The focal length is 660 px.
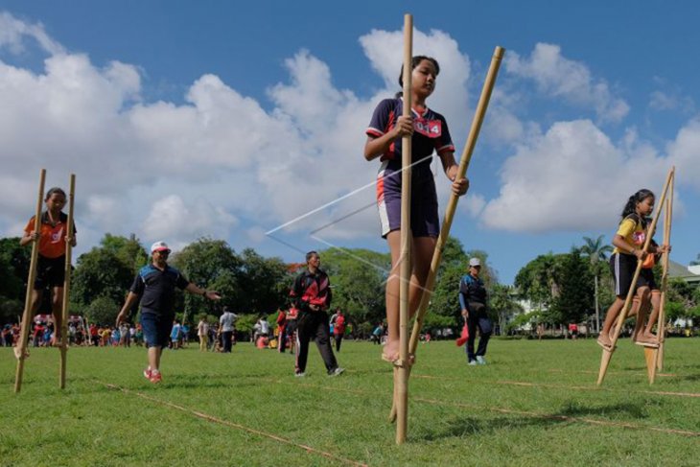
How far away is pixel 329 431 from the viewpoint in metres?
4.55

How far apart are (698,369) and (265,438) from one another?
323 inches

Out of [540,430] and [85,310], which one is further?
[85,310]

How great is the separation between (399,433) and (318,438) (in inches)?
21.6

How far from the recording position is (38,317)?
51750mm

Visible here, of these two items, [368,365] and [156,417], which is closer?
[156,417]

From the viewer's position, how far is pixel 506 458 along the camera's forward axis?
358cm

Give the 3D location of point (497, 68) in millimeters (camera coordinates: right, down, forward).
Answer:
(926, -1038, 4184)

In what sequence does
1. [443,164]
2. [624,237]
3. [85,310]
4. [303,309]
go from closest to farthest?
[443,164] < [624,237] < [303,309] < [85,310]

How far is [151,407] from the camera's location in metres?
6.24

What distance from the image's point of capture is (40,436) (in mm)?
4711

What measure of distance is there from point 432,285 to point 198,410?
258 centimetres

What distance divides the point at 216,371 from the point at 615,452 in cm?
966

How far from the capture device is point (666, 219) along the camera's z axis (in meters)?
8.86

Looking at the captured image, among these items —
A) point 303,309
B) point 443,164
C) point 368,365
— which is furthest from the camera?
point 368,365

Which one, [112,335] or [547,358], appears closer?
[547,358]

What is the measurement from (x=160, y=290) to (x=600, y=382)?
601cm

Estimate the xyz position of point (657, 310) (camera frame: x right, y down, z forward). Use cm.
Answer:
(441, 110, 954)

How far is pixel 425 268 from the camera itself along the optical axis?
489 cm

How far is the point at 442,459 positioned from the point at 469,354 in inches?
395

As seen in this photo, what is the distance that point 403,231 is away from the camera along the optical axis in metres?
4.27

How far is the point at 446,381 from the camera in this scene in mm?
8156

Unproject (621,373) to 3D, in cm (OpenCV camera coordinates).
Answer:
(387, 200, 948)
